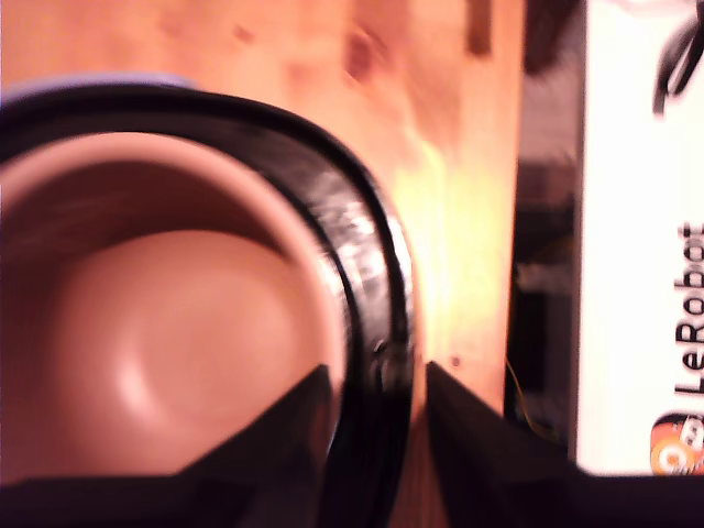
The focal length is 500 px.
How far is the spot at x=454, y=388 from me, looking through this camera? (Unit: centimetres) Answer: Estimated at 11.1 centimetres.
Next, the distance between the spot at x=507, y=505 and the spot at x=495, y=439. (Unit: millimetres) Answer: My estimate is 17 millimetres.
